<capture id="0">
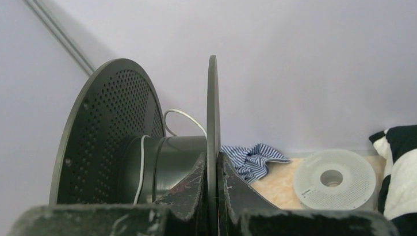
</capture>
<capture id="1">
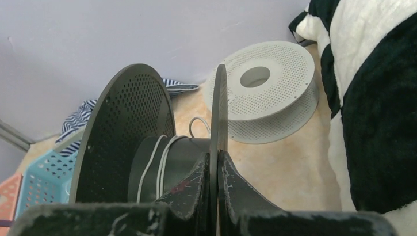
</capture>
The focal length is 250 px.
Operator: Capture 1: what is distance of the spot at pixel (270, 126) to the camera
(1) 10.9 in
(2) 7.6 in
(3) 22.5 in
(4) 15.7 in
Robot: 4
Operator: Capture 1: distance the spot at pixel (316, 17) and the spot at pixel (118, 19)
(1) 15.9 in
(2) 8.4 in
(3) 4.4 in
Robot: 1
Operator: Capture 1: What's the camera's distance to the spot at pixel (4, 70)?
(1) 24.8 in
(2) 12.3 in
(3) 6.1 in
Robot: 1
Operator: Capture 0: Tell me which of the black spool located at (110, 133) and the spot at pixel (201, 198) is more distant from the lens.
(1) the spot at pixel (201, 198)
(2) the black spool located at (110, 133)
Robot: 2
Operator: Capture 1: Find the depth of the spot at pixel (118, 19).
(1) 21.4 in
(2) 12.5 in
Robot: 1
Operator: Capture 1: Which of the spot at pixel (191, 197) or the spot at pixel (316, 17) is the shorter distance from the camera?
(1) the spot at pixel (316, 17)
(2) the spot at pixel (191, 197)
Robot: 2
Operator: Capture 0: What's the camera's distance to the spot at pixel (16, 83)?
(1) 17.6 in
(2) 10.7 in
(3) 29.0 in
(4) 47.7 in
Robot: 3
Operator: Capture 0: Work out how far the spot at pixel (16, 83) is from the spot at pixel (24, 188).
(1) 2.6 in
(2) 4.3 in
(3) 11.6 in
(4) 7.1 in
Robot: 3
